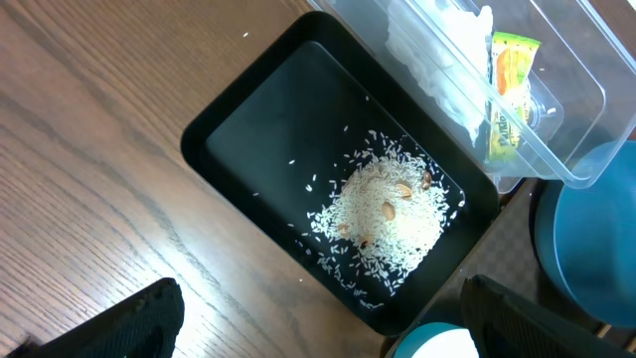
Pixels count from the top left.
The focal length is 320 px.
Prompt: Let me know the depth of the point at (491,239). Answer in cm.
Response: 36.7 cm

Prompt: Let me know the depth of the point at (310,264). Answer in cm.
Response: 32.3 cm

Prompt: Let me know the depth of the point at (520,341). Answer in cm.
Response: 6.8 cm

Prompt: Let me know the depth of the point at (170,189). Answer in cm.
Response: 30.1 cm

